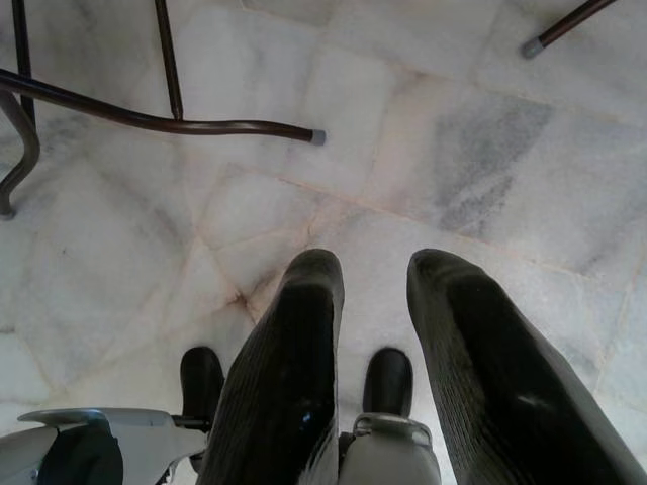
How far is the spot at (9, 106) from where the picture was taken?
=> 52.9 cm
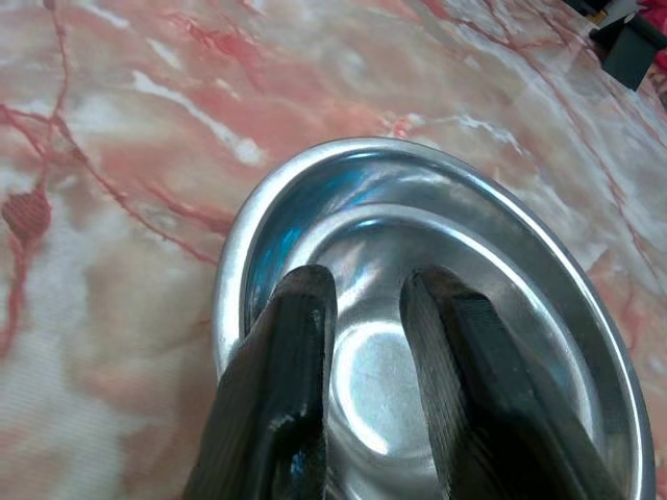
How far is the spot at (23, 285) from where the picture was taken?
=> 12.9 cm
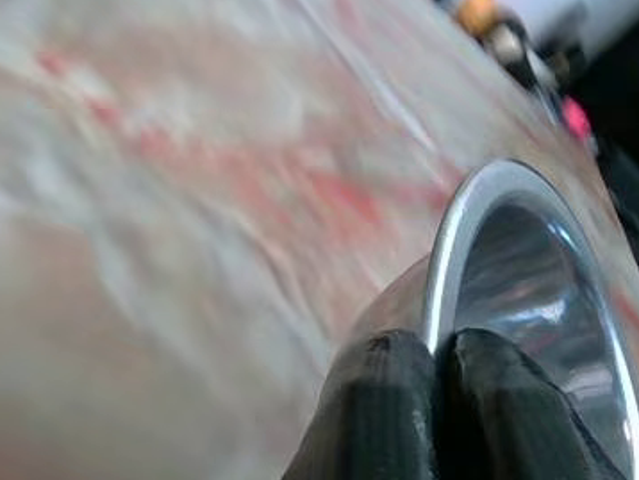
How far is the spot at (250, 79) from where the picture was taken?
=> 36.7 cm
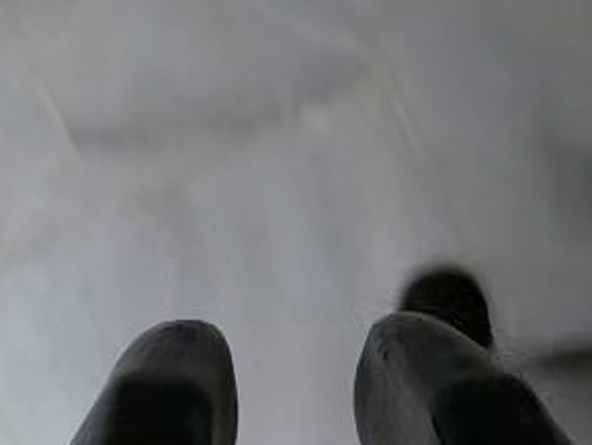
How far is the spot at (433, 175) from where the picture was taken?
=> 65.3 cm
